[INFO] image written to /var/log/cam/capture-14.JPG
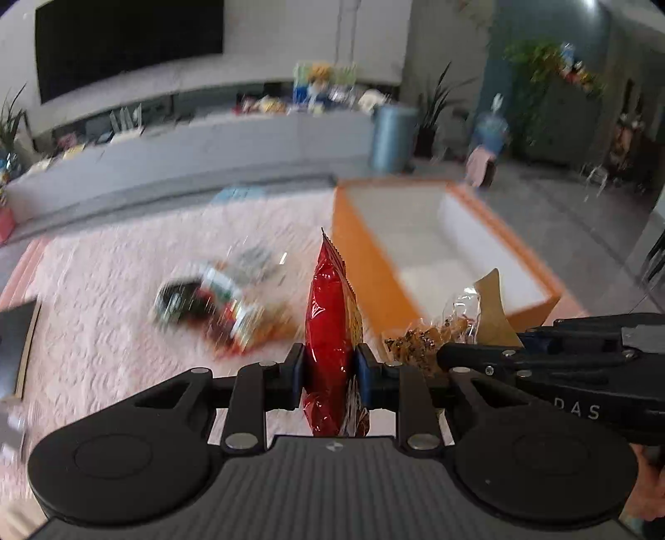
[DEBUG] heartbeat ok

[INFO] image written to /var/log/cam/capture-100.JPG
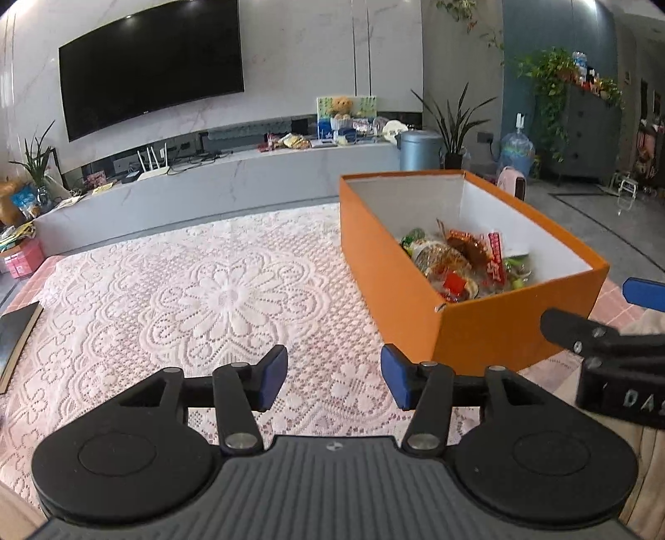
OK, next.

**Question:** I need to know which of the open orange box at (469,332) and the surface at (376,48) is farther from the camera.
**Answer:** surface at (376,48)

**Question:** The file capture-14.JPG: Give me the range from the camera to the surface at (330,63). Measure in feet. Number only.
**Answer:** 5.4

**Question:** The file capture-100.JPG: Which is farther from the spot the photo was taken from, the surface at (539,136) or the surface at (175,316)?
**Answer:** surface at (539,136)

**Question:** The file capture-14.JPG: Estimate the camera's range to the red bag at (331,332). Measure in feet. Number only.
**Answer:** 0.4

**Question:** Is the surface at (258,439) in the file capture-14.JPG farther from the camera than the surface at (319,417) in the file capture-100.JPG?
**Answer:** nope

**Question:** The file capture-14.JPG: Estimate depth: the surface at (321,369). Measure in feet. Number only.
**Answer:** 0.4

